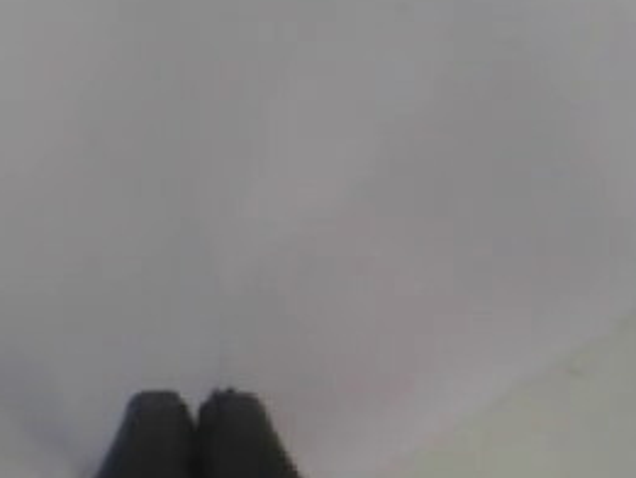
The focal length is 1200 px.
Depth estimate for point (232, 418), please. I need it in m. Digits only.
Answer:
0.109
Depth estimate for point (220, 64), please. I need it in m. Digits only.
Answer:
0.131
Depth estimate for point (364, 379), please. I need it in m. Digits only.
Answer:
0.145
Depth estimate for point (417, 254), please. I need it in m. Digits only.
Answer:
0.145
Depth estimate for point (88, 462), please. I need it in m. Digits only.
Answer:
0.134
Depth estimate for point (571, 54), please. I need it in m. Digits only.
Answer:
0.148
